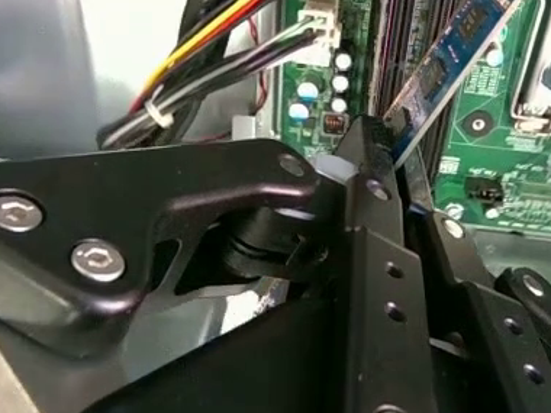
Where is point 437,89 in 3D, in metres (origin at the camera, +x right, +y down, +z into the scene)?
(0.040, -0.029, 0.138)

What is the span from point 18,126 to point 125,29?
7.8 cm

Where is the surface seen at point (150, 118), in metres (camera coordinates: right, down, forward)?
(-0.038, -0.027, 0.181)

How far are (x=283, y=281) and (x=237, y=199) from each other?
2.5cm

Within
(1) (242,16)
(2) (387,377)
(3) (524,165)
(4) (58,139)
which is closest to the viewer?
(2) (387,377)

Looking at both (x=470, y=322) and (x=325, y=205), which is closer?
(x=470, y=322)

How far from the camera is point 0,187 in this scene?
0.080m

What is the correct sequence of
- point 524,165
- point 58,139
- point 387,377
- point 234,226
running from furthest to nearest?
point 58,139, point 524,165, point 234,226, point 387,377

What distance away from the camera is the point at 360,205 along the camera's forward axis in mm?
112

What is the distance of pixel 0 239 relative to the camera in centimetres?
7.3

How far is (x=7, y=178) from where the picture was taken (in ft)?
0.267

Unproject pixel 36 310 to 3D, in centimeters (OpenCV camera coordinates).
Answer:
(-2.8, 1.2, 7.2)

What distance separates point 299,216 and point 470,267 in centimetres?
3.6

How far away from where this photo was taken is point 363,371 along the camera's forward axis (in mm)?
70

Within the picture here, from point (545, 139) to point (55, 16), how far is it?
211mm

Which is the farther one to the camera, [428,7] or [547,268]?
[547,268]

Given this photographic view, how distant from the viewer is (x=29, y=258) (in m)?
0.072

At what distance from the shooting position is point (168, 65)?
176 mm

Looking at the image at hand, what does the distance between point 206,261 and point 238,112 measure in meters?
0.149

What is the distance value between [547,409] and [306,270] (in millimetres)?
52

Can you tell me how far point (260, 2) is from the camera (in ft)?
0.539

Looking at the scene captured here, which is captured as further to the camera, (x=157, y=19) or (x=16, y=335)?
(x=157, y=19)

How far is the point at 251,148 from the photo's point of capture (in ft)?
0.372
